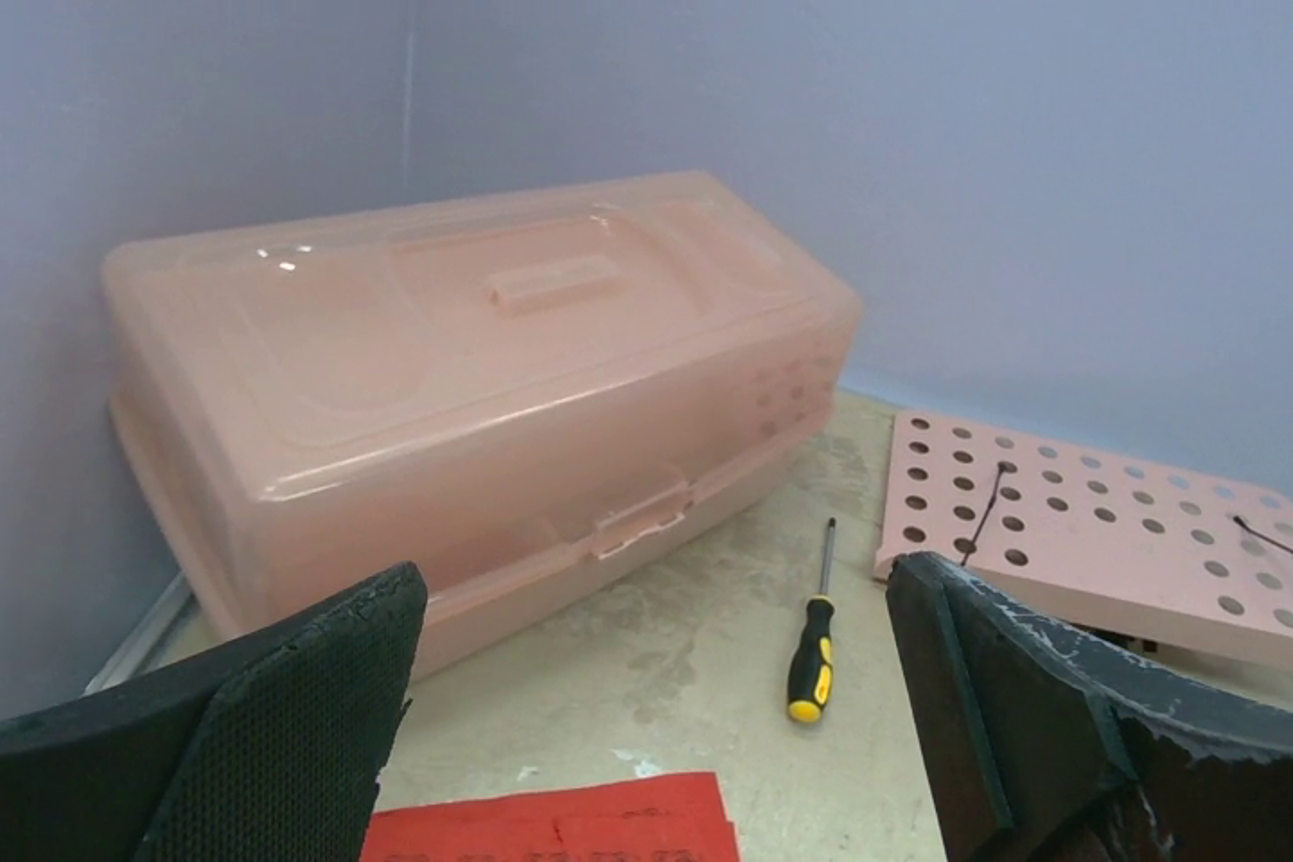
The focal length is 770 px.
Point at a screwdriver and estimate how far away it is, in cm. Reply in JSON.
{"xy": [812, 656], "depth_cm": 53.3}
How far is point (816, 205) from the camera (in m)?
0.728
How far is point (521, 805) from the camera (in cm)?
43.6
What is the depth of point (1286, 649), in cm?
57.6
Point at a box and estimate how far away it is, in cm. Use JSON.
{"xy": [489, 387], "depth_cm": 37.0}
